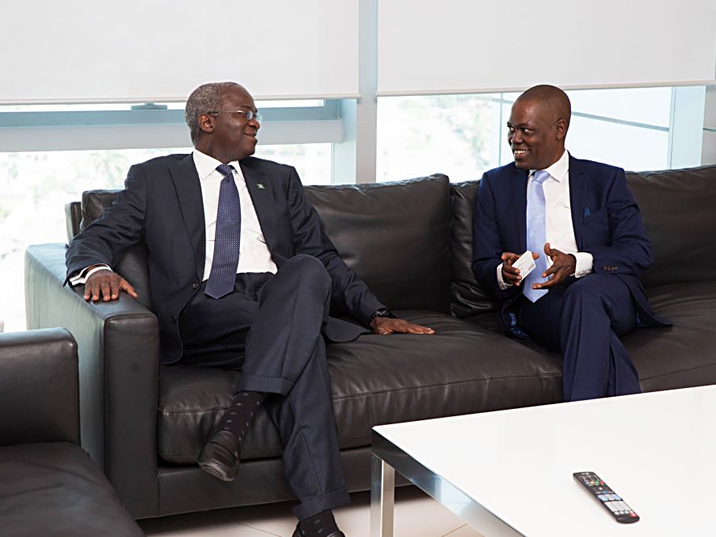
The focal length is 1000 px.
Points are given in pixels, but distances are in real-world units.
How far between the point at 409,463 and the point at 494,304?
5.12ft

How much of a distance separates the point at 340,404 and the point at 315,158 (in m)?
1.75

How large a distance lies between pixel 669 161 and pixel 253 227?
2532mm

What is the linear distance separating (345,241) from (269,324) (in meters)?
0.76

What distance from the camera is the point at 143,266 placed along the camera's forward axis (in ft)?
10.4

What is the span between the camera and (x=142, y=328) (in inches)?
101

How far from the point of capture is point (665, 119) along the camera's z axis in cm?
489

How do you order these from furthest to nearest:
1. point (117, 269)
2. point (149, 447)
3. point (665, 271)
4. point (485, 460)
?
point (665, 271) → point (117, 269) → point (149, 447) → point (485, 460)

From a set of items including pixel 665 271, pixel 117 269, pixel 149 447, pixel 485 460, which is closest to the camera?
pixel 485 460

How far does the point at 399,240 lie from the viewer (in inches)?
139

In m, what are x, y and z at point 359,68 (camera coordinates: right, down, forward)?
(0.01, -0.81, 4.07)

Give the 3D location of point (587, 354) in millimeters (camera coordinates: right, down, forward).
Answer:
(693, 260, 3007)

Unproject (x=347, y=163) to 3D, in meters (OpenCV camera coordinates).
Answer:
(-0.04, -0.45, 4.24)

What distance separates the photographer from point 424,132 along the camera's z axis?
445 cm

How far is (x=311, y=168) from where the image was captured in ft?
14.1

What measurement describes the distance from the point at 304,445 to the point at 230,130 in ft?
3.58

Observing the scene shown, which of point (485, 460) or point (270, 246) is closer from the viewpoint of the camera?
point (485, 460)

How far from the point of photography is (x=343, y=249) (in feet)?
11.4

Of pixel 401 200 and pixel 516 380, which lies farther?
pixel 401 200

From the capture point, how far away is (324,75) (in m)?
3.97

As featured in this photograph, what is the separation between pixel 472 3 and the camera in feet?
13.6

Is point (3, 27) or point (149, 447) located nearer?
point (149, 447)

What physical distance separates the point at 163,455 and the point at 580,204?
5.43 feet
